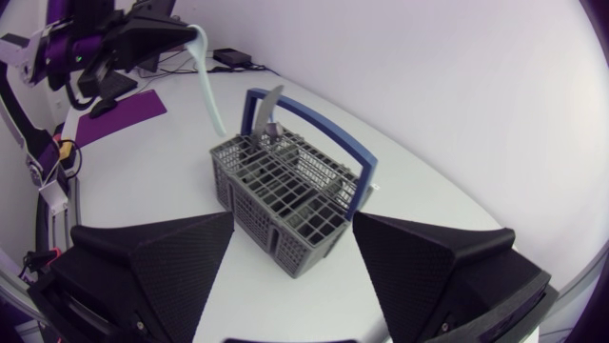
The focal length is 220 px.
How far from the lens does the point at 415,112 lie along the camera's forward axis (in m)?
0.613

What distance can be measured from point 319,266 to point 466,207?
501 millimetres

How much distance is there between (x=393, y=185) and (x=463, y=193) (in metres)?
0.292

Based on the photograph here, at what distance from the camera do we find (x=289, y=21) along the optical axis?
2.680 ft

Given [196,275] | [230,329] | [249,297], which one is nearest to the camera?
[196,275]

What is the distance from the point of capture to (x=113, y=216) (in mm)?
298

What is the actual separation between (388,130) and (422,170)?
19.3cm

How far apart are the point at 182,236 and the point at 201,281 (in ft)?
0.082

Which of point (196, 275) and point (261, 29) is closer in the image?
point (196, 275)

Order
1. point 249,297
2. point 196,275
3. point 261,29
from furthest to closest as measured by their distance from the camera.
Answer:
point 261,29, point 249,297, point 196,275

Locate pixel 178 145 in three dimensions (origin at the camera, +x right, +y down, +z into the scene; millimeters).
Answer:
(-296, -38, 488)

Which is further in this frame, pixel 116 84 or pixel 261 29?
pixel 261 29

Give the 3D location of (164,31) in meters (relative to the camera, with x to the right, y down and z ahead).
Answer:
(-0.123, -0.120, 0.148)

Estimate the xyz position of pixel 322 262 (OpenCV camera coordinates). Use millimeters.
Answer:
(44, 169, 330)

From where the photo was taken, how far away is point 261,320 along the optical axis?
0.240 m

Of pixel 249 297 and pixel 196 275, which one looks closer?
pixel 196 275

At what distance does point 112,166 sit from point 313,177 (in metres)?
0.476

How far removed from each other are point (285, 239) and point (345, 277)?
14.6 cm

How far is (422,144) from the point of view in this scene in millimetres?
634

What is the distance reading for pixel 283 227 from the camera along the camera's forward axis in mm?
238

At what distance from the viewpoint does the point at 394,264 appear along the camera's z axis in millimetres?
65

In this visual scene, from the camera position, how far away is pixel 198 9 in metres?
1.354

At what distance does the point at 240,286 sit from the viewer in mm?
276
